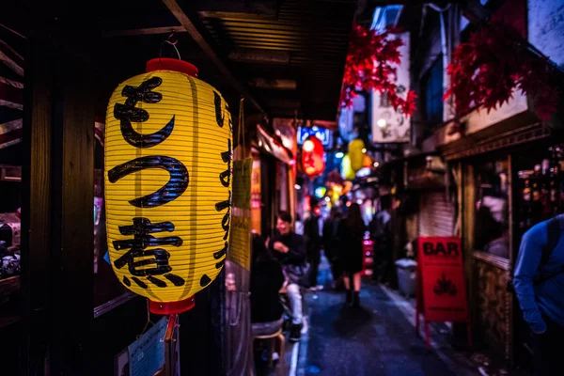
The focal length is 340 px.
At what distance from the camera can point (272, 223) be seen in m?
10.0

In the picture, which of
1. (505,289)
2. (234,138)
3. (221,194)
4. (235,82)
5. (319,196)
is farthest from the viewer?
(319,196)

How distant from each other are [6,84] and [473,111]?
8188 mm

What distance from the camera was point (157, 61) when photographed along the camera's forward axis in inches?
104

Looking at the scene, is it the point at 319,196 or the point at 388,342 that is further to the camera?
the point at 319,196

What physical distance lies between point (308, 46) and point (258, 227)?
5430 millimetres

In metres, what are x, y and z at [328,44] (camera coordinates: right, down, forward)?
(0.52, -1.61, 3.82)

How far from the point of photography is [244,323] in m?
5.11

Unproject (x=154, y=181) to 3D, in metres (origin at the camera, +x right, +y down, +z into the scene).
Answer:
(-0.85, -0.04, 2.27)

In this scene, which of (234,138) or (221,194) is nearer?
(221,194)

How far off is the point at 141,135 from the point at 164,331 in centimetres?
274

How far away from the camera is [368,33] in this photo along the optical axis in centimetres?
621

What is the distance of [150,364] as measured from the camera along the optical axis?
3.69 metres

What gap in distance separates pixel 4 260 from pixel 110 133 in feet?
5.04

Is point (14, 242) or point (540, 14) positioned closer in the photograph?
point (14, 242)

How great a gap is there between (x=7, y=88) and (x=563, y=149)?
7174 millimetres

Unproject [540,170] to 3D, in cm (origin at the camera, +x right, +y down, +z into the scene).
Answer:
(464, -31, 610)

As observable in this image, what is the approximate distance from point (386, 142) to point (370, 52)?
18.3ft

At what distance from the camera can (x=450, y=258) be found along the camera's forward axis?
7.83 meters

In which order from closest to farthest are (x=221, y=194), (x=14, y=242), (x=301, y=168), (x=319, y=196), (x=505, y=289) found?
(x=221, y=194) → (x=14, y=242) → (x=505, y=289) → (x=301, y=168) → (x=319, y=196)

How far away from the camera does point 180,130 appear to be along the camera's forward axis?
7.73 ft

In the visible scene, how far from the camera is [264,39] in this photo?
373 cm

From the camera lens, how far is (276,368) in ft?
20.9
